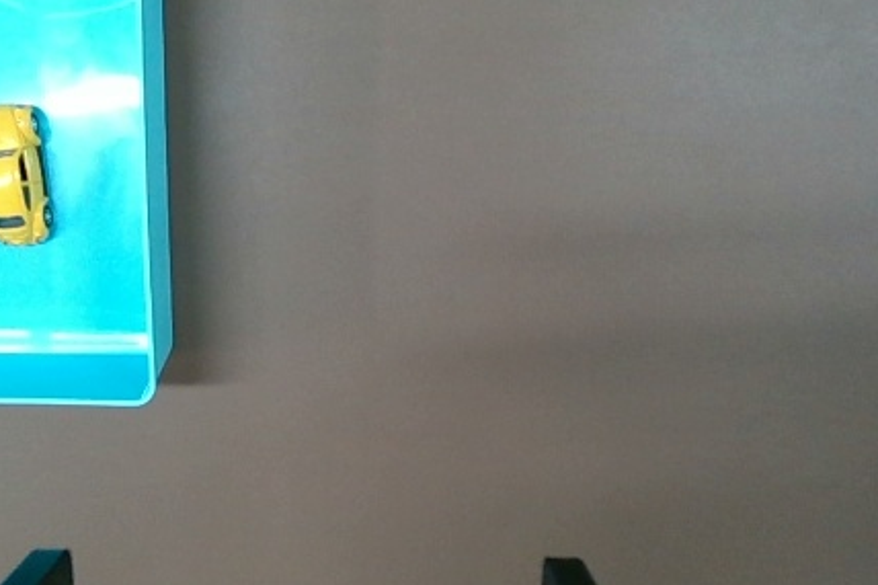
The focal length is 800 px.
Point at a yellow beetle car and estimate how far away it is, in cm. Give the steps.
Location: (13, 200)
Edges: (0, 106), (20, 244)
Size in pixels = √((20 - 0)² + (244 - 106)²) = 139 px
Real size ≈ 10.1 cm
Distance from the camera = focal length · real size / size in pixels = 800 · 10.1 / 139 = 58.1 cm
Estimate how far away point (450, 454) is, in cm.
65.5
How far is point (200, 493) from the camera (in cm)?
65.8
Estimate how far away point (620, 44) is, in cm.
59.8
